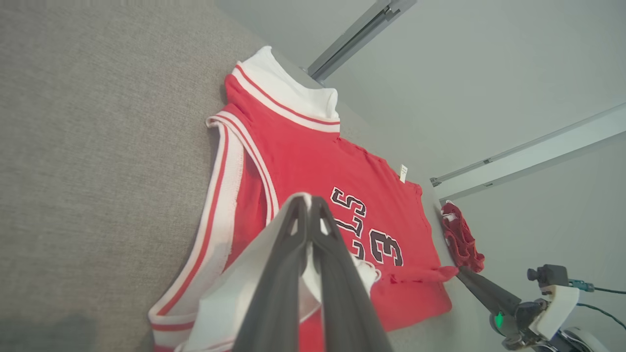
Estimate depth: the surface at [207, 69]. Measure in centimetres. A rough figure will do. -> about 22 centimetres
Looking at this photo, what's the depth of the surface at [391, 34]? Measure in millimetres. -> about 618 millimetres
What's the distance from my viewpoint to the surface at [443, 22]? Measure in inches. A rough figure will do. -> about 24 inches
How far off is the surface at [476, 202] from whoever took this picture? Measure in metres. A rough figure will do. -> about 1.16 metres
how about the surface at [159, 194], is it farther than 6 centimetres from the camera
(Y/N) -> Y
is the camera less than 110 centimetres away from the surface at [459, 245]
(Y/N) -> Y
